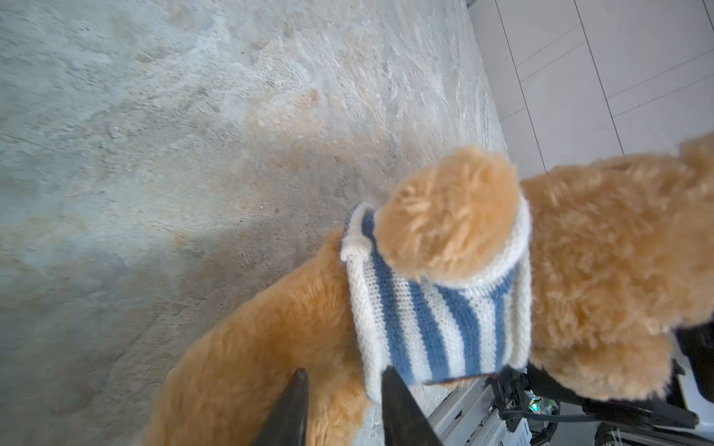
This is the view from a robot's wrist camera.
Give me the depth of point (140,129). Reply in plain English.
15.4 centimeters or so.
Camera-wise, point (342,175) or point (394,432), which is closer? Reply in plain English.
Looks like point (394,432).
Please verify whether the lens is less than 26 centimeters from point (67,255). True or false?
true
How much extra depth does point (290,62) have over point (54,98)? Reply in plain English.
10.5 centimeters, approximately.
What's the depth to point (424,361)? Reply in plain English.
10.1 centimeters.
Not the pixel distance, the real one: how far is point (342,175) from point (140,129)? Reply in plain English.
Roughly 15.6 centimeters in a straight line.
